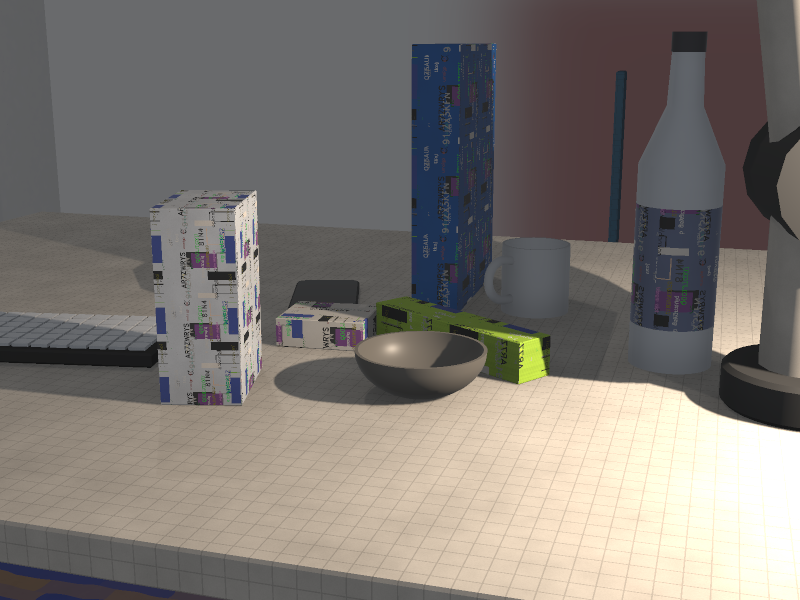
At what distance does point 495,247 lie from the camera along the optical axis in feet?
5.036

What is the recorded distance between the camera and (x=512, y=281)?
3.769ft

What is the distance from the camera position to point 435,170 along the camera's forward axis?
1127 millimetres

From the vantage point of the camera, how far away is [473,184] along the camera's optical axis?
1199mm

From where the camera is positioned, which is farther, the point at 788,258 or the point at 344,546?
the point at 788,258

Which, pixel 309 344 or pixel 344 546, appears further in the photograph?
pixel 309 344

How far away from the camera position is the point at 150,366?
972 mm

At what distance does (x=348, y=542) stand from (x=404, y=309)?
0.419 metres

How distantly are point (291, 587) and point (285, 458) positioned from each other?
0.532 ft

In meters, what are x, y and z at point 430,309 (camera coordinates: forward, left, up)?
(1.031, -0.030, -0.009)

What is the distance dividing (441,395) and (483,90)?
1.558 ft

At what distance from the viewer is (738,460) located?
2.494 ft

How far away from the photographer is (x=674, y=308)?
3.086 feet

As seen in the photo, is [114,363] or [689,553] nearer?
[689,553]

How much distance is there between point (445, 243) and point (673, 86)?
1.038 feet

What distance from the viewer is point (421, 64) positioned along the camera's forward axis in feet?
3.622

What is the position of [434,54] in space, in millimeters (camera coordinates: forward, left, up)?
(1098, -36, 256)
